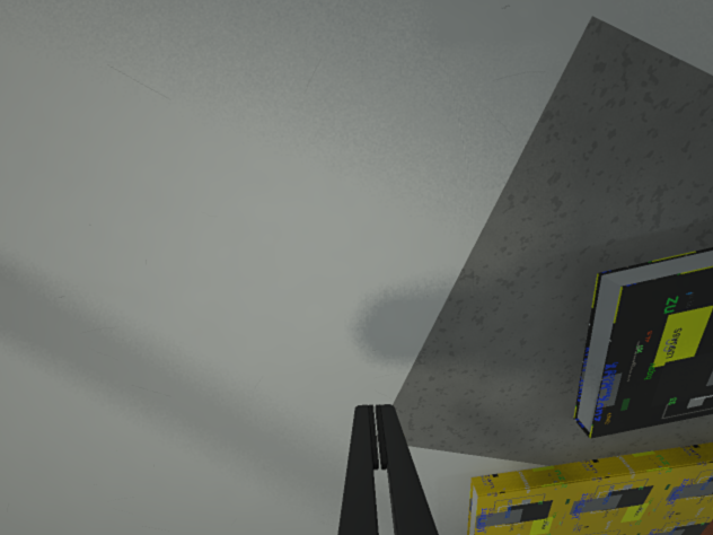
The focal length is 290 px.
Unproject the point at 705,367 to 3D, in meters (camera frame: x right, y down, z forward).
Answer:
(0.215, 0.062, 0.179)

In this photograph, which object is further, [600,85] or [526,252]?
[526,252]

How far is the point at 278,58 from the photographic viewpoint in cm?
11.0

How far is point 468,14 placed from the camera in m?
0.11

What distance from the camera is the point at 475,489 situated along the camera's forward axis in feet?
0.78

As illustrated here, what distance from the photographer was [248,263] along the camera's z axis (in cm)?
14.7

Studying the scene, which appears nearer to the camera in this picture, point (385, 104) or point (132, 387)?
point (385, 104)

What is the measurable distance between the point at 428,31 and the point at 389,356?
16.2cm

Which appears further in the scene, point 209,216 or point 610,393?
point 610,393

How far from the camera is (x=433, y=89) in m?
0.12

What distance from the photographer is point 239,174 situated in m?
0.13

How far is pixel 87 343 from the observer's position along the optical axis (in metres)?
0.16

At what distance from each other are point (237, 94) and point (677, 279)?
0.746 ft

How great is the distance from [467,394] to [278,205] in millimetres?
175

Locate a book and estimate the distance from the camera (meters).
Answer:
(600,497), 0.246 meters

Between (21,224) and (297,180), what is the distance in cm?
12.8

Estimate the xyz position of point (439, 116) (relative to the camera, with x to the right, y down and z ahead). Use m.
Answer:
(0.035, -0.064, 0.123)

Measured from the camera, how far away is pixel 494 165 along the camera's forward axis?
133mm
